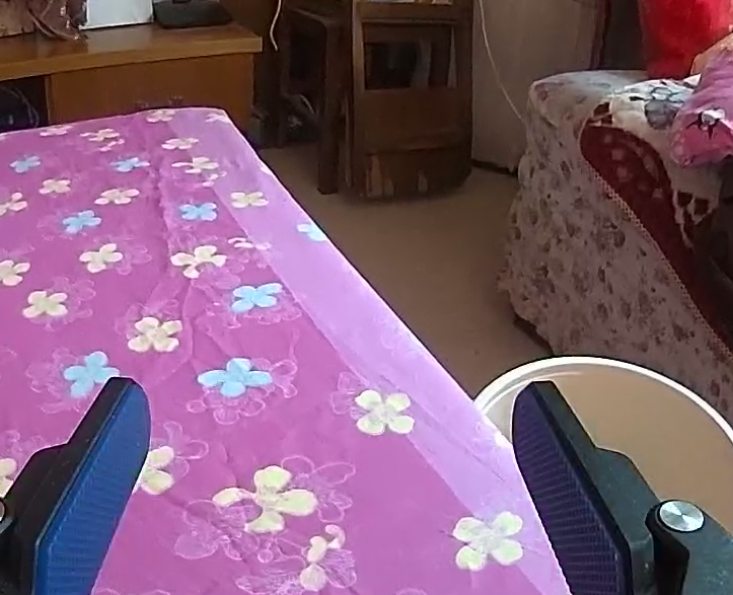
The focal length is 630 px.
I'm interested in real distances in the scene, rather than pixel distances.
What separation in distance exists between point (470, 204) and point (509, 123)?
282mm

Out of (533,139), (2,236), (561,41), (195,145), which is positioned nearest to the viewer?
(2,236)

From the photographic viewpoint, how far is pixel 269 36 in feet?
5.618

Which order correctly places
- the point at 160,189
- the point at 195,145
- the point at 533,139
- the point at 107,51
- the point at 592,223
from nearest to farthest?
1. the point at 160,189
2. the point at 195,145
3. the point at 592,223
4. the point at 533,139
5. the point at 107,51

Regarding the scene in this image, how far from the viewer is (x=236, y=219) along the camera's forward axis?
22.09 inches

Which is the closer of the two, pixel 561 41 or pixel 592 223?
pixel 592 223

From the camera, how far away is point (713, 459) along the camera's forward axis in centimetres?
49.0

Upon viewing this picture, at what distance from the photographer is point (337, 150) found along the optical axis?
156.8 centimetres

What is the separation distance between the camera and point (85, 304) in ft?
1.407

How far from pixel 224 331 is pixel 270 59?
4.989 feet

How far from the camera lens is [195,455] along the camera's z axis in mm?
329

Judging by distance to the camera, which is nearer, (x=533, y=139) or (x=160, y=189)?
(x=160, y=189)

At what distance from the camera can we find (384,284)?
4.255 feet

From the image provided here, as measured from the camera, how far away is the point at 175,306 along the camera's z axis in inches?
17.31

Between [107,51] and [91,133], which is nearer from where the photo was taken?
[91,133]

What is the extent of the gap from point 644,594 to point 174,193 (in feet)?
1.936

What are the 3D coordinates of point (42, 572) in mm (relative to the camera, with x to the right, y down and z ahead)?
(-40, 36, 66)

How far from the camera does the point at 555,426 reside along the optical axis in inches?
4.01

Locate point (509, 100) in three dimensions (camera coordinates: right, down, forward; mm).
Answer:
(410, -548, 1674)

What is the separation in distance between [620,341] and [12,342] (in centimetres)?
82.5

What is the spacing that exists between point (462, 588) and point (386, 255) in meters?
1.143

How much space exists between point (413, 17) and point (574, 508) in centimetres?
155.7

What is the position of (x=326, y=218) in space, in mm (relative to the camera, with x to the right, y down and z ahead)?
(-96, -193, 1517)
